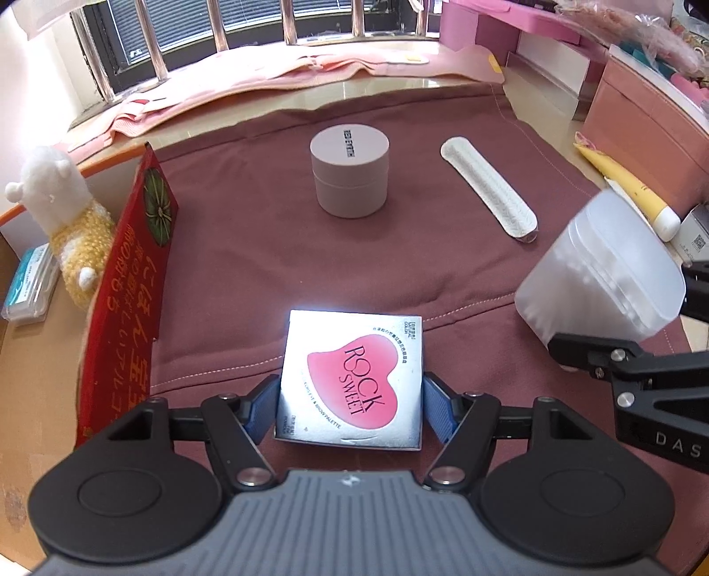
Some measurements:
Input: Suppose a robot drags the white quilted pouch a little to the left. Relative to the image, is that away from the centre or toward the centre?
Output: toward the centre
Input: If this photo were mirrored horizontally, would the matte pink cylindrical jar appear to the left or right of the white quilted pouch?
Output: right
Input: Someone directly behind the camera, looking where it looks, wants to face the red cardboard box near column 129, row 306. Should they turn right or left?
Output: left
